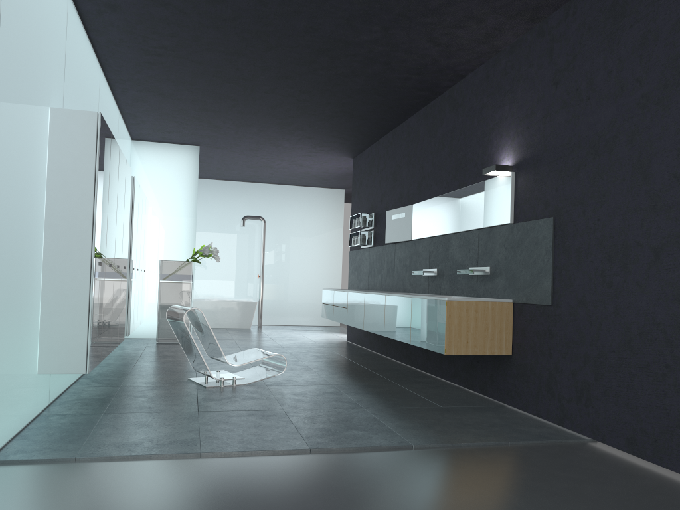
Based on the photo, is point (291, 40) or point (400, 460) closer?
point (400, 460)

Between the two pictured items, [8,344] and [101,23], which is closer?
[8,344]

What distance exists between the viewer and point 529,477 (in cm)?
381

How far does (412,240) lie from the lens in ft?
28.5

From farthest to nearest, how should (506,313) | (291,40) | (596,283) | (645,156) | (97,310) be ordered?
(291,40)
(506,313)
(97,310)
(596,283)
(645,156)

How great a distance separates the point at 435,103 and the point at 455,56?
152 centimetres

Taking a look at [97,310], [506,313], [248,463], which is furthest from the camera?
[506,313]

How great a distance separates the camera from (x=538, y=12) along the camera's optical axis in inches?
217

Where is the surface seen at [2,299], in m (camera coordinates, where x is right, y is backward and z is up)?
(-2.22, -3.88, -0.21)

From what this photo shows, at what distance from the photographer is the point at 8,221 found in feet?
12.9

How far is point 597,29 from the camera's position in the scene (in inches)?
192

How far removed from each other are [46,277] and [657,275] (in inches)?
186

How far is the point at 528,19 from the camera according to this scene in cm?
566

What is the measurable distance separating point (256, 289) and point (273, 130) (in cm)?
624

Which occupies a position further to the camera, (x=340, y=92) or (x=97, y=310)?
(x=340, y=92)

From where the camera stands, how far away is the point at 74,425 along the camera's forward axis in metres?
4.64

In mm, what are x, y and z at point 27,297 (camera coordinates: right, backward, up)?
(-2370, -4467, -228)

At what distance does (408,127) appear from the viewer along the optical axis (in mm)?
9143

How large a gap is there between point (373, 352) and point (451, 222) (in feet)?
12.0

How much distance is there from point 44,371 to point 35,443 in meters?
0.89

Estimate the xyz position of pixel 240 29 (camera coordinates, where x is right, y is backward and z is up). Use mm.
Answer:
(-1031, -6114, 2475)

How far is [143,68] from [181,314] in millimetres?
3254

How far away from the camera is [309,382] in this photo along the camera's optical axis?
6.97 m
